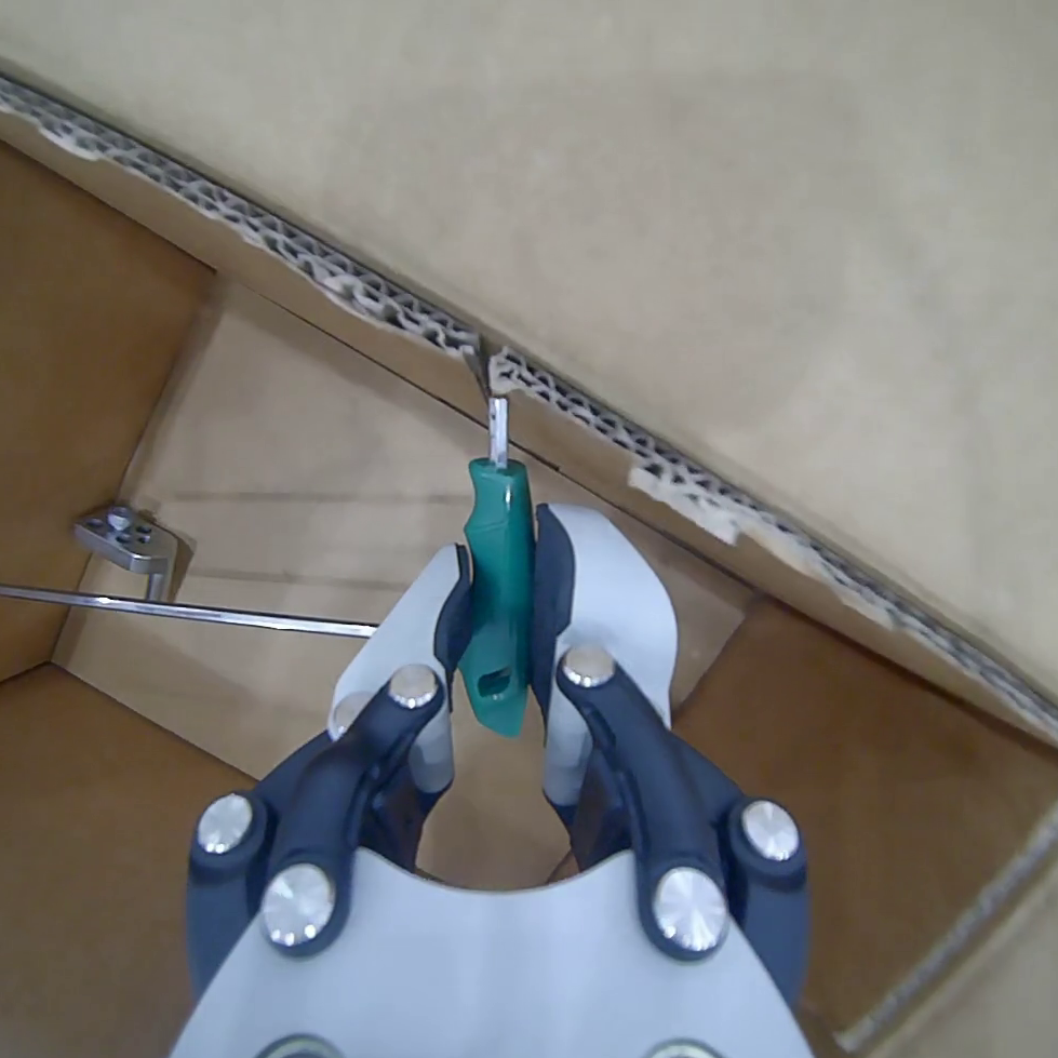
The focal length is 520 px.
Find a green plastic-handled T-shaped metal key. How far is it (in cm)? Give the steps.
Position in the image: (499, 585)
Opposite edges: (466, 539), (533, 541)
Span in the image = sqrt((533 - 466)^2 + (541 - 539)^2) = 67 px
Physical span: about 1.6 cm
Depth = focal length * physical span / span in the image = 520 * 1.6 / 67 = 12.4 cm
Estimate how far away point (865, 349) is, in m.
0.070
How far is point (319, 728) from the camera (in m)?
0.263
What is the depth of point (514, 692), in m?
0.130
